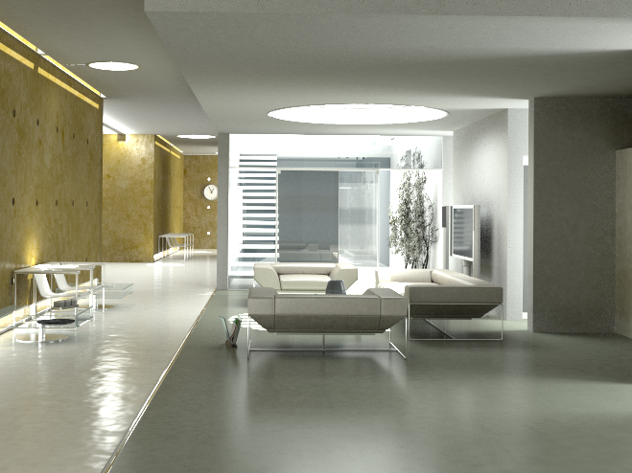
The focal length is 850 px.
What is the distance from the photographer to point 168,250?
25.4 meters

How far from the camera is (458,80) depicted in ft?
28.2

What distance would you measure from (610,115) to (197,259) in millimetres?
15383

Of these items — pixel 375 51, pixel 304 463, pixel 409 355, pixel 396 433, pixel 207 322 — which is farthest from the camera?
pixel 207 322

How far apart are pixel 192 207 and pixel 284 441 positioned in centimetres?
2493

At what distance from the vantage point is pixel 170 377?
274 inches

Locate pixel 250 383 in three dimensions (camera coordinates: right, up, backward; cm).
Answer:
(-52, -116, -678)

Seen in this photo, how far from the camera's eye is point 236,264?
578 inches

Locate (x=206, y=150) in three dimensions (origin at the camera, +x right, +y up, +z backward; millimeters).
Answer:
(-3569, 2802, -27567)

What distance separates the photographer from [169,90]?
13586 mm

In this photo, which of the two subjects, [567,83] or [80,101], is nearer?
[567,83]

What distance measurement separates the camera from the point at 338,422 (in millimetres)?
5576

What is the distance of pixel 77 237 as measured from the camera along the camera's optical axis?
12808mm

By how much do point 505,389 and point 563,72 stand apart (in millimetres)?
3155

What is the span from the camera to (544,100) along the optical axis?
9.82 m

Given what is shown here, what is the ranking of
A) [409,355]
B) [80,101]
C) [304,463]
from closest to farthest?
[304,463] < [409,355] < [80,101]

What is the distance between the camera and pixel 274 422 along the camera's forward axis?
18.2 feet

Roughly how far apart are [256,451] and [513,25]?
3.42 meters

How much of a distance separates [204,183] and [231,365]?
2245 centimetres

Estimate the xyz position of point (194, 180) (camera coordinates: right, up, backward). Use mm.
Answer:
(-4259, 1961, -29552)

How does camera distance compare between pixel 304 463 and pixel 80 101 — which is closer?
pixel 304 463

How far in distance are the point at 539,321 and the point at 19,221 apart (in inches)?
240

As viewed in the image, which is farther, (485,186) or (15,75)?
(485,186)
